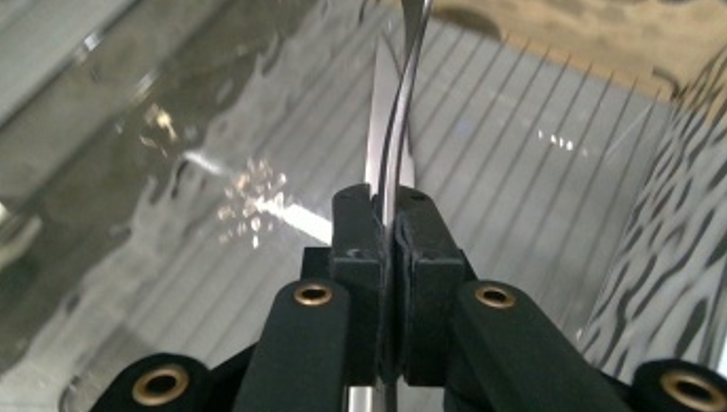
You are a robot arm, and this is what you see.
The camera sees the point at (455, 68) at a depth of 22.3 cm.
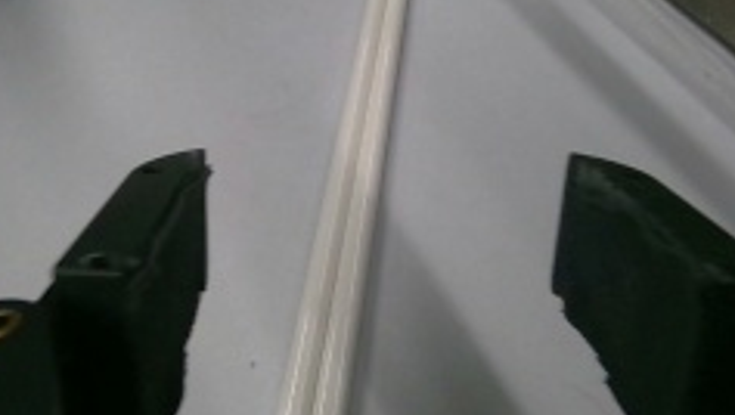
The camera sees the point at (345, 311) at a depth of 15.2 cm.
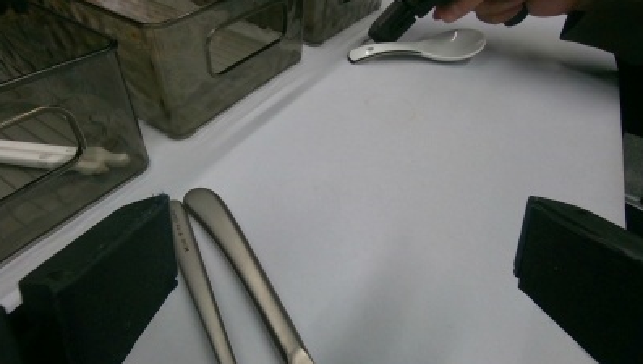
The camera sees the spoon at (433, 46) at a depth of 34.6 cm.
